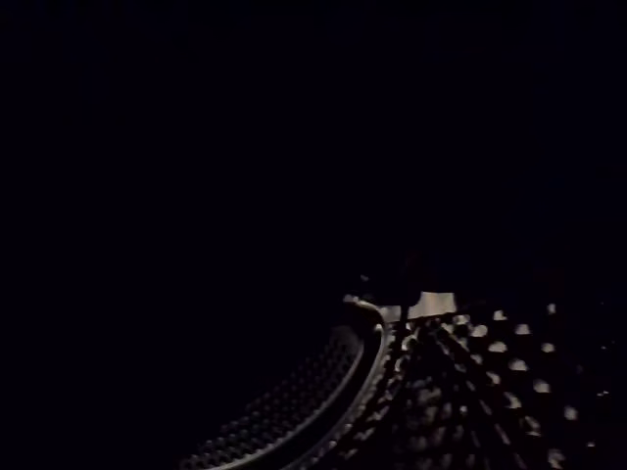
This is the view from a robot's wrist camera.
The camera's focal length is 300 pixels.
<question>Which one is closer to the lens, the point at <435, 388> or the point at <600, 395>, in this image? Return JSON.</question>
<answer>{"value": "point at <600, 395>"}</answer>
<question>Which one is closer to the lens, the point at <439, 304> or the point at <525, 336>, in this image? Return JSON.</question>
<answer>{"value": "point at <525, 336>"}</answer>
<question>Quick one: depth of the point at <470, 352> (cm)? Return JSON.</question>
<answer>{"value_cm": 7.8}</answer>
